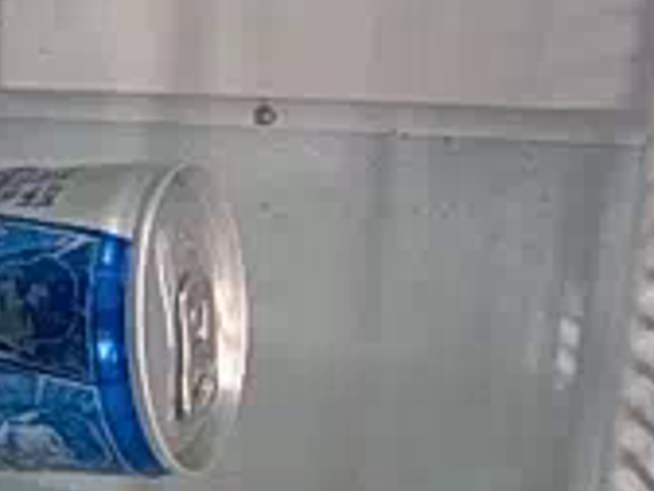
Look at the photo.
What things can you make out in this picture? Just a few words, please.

a drink can, pale grey surface, whitish panel, white ridged edge

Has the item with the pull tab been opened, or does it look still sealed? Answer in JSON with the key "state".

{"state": "looks still sealed"}

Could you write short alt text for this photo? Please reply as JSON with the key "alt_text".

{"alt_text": "A blue and silver drink can with its top facing right, against a pale grey surface"}

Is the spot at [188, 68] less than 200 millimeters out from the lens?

No

